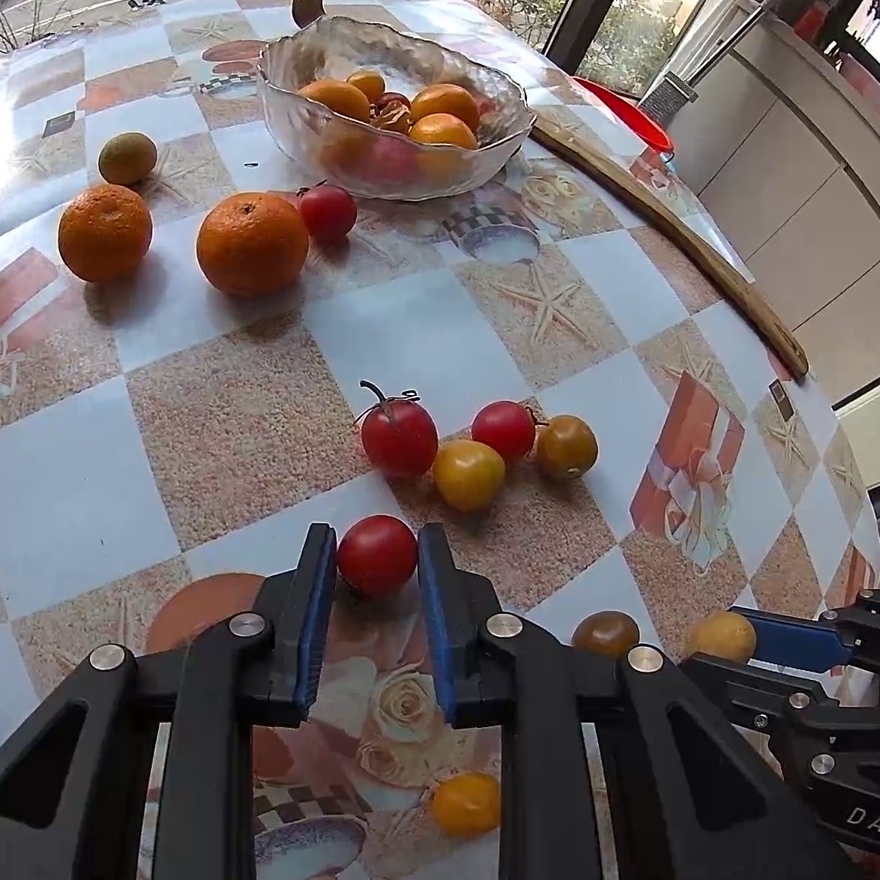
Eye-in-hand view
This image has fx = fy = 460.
How much is the width of the red cherry tomato?
(A) 96 millimetres (B) 21 millimetres (C) 10 millimetres (D) 44 millimetres
Answer:
(B)
Estimate how far from the lens the red cherry tomato is.
(A) 177 millimetres (B) 114 millimetres
Answer:
(B)
